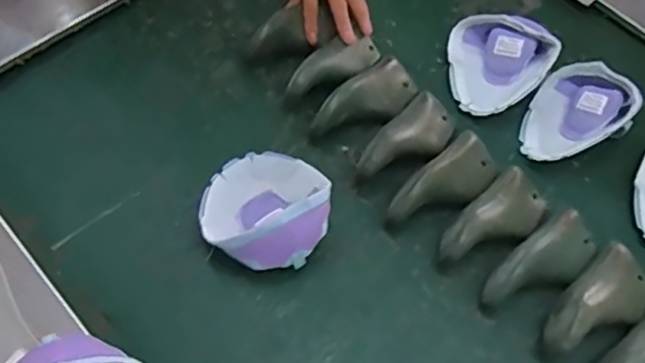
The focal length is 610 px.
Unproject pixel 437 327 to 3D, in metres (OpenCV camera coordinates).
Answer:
(0.122, 0.156, 0.651)

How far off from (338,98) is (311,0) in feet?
0.506

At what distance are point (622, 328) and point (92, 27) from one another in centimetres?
73.4

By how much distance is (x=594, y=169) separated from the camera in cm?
74.9

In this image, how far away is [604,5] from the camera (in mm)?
863

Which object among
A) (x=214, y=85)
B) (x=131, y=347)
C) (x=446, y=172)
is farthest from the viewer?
(x=214, y=85)

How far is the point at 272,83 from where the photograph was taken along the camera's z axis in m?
0.810

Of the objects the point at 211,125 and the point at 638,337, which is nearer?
the point at 638,337

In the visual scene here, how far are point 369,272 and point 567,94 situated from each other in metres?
0.351

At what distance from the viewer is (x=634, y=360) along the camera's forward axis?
59.0 cm

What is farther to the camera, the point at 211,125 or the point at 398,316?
the point at 211,125

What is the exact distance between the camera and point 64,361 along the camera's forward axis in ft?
1.699

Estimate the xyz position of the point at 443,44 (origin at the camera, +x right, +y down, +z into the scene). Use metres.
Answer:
(0.162, -0.184, 0.821)

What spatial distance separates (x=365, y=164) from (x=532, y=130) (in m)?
0.244

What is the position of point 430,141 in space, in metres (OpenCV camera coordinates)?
(0.127, -0.047, 0.720)

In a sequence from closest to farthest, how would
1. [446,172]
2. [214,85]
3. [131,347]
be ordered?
[131,347], [446,172], [214,85]

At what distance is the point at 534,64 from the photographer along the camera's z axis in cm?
77.0

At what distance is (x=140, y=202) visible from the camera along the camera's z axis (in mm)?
688

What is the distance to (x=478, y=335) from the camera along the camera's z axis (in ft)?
2.143

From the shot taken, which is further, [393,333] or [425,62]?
[425,62]

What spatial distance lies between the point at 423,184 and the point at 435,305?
0.434ft

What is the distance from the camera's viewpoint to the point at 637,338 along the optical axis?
2.046 feet

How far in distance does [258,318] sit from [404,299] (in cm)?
16.0
